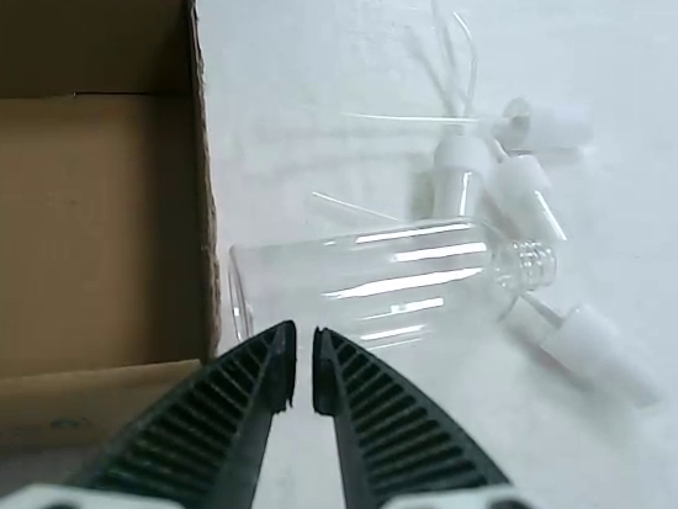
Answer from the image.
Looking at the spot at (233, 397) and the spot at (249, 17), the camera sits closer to the spot at (233, 397).
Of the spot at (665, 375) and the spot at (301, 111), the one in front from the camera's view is the spot at (665, 375).
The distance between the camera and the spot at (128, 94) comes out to 24.1 centimeters.
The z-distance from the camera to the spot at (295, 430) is 18.4 centimeters.
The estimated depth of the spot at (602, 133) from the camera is 28.0 centimeters.
